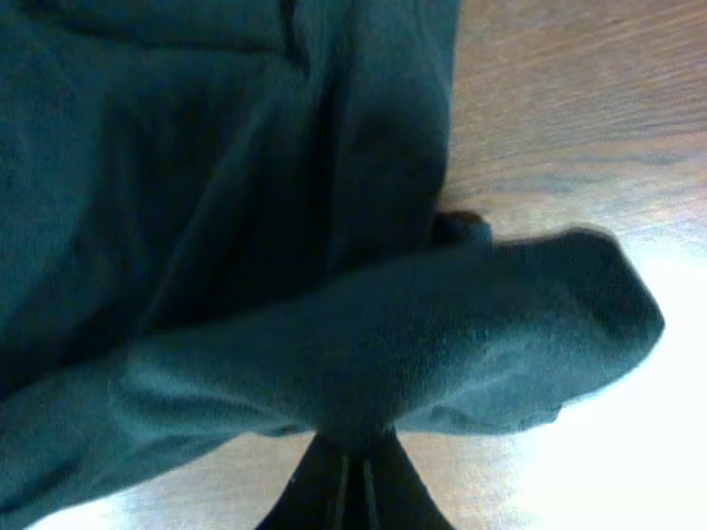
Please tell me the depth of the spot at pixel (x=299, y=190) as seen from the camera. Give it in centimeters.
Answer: 26.7 cm.
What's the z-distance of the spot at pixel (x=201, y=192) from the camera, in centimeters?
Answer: 27.0 cm.
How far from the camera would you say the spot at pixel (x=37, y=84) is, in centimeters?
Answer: 26.6 cm.
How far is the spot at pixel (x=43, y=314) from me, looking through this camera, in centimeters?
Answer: 29.2 cm.
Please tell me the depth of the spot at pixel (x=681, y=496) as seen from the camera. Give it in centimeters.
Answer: 27.6 cm.
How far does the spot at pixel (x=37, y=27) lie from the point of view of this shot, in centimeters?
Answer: 26.1 cm.
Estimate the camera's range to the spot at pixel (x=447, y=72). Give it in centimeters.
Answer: 24.4 cm.
